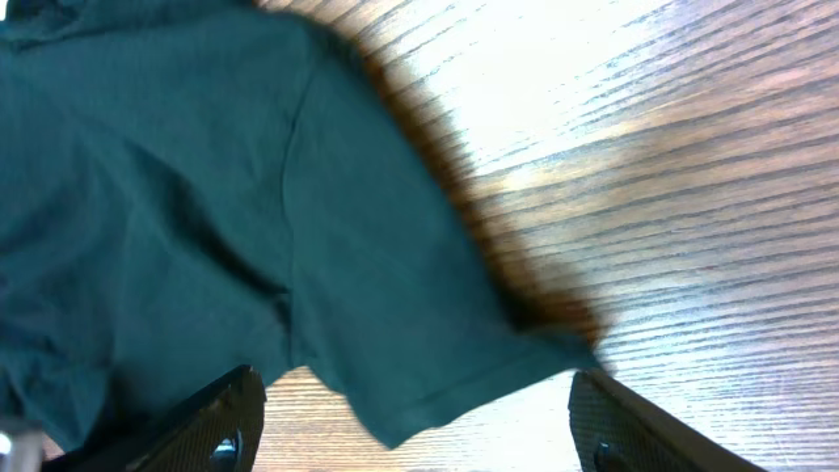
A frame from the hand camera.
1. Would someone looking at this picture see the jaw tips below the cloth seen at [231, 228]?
yes
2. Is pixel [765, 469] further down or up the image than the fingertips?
down
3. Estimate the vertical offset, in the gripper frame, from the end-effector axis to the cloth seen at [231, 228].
2.3 centimeters down
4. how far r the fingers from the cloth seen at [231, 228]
17.5 centimeters
